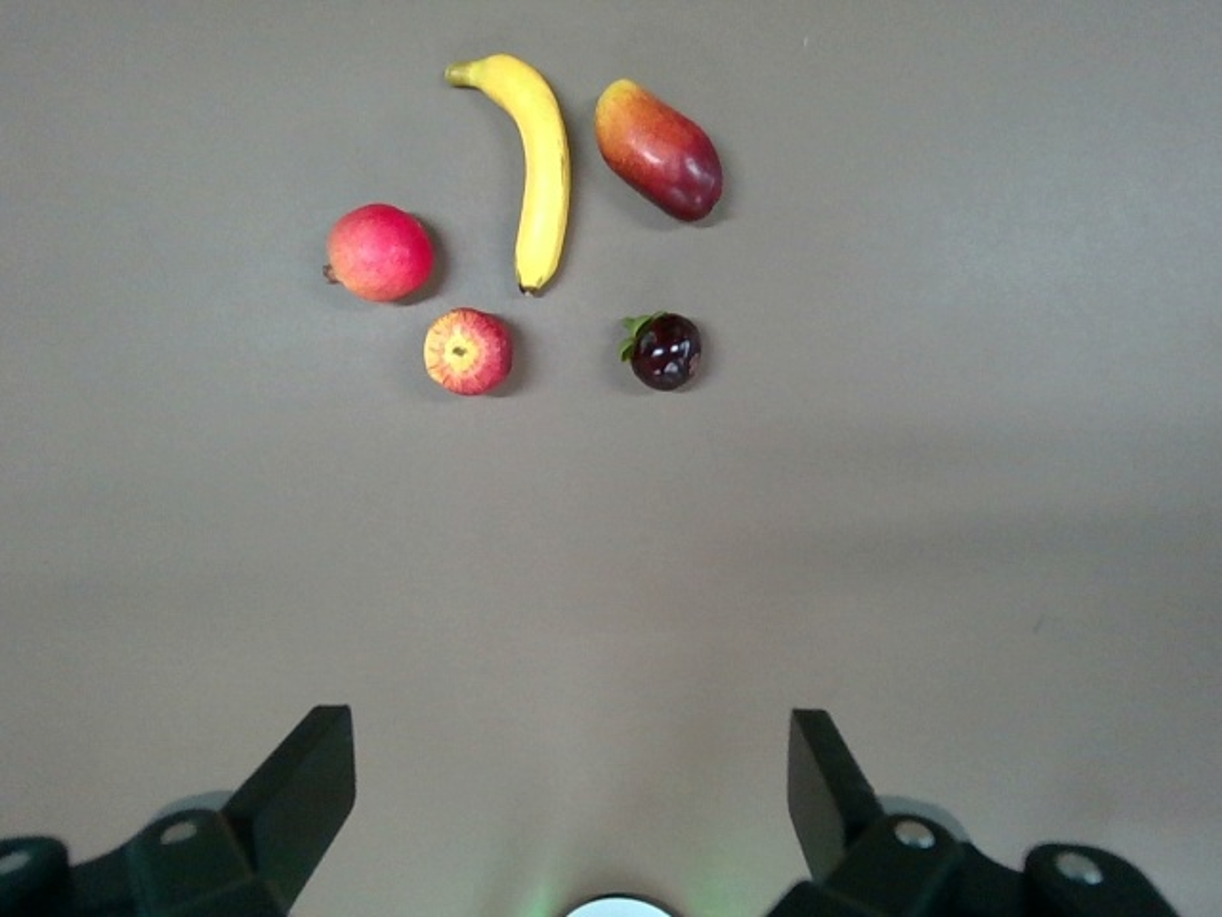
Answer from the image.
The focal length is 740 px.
Pulling a blind down over this picture from the top, which disappears first: the banana or the apple?
Answer:
the banana
In a coordinate system for this image where y increases upward, would the apple get a higher y value than the banana?
Answer:
no
